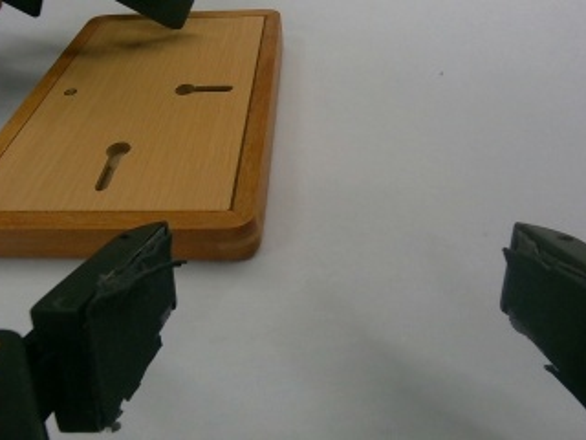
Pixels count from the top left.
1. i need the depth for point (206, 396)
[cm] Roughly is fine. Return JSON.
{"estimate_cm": 13}
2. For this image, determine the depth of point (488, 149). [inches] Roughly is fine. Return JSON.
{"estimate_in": 7}
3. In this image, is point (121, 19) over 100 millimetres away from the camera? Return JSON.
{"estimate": true}
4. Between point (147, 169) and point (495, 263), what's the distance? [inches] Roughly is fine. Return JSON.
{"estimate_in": 6}
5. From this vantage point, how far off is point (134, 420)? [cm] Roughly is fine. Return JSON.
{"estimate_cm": 12}
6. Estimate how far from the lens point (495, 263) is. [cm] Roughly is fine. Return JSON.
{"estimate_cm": 15}
